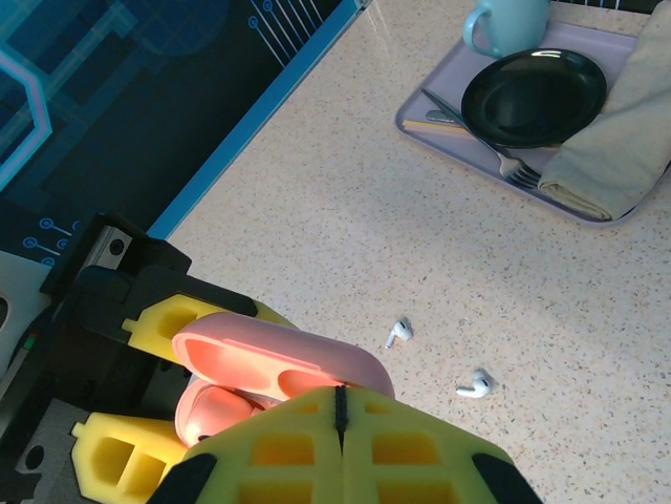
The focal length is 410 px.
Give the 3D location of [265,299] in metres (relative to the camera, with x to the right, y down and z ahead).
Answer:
(-0.093, 0.056, 0.534)

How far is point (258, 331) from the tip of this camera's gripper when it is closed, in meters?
0.029

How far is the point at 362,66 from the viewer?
643mm

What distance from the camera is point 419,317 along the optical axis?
0.439 meters

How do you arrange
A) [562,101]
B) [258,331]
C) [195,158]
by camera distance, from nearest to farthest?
[258,331] → [562,101] → [195,158]

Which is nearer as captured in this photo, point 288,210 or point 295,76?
point 288,210

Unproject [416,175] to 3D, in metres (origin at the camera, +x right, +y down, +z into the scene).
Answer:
(0.100, -0.101, 0.515)

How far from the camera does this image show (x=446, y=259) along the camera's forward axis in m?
0.454

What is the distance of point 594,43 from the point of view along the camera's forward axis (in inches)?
18.91

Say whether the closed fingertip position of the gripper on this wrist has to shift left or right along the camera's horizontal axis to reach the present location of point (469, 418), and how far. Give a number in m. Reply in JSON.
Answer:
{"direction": "right", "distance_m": 0.122}

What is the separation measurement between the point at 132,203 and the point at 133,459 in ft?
2.127

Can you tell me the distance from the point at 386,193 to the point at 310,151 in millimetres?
154

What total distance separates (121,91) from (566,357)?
2.135ft

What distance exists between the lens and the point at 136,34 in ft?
1.849

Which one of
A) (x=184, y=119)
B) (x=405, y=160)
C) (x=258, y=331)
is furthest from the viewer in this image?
(x=184, y=119)

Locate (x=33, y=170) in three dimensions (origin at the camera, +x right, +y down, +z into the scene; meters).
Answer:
(-0.419, -0.118, 0.560)

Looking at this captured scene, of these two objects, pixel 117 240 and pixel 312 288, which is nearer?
pixel 117 240

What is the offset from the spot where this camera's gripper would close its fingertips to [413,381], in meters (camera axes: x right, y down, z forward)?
(0.076, 0.092, 0.322)

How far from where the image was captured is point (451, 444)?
0.065 m

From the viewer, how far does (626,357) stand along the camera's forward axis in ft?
1.146

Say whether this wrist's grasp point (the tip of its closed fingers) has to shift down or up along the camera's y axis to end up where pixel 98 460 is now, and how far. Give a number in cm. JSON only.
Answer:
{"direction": "down", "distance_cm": 2.1}

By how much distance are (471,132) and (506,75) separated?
86 mm

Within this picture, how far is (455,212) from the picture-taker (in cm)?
47.2

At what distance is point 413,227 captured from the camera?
488 millimetres

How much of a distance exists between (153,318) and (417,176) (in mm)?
437

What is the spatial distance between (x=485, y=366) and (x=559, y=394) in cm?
6.5

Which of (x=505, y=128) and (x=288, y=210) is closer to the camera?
(x=505, y=128)
